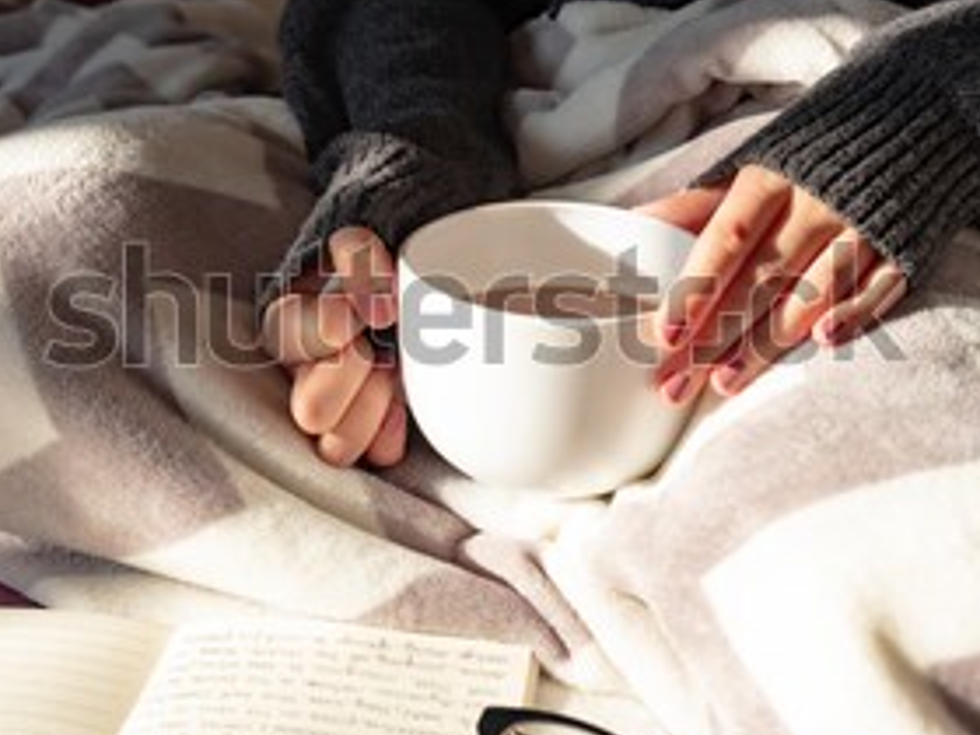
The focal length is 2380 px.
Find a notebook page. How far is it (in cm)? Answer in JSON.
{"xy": [306, 726], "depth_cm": 81.0}
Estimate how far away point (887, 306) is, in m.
0.87
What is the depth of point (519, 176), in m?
1.07
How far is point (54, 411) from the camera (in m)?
0.90
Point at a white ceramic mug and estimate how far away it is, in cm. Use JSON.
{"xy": [547, 351], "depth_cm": 79.9}
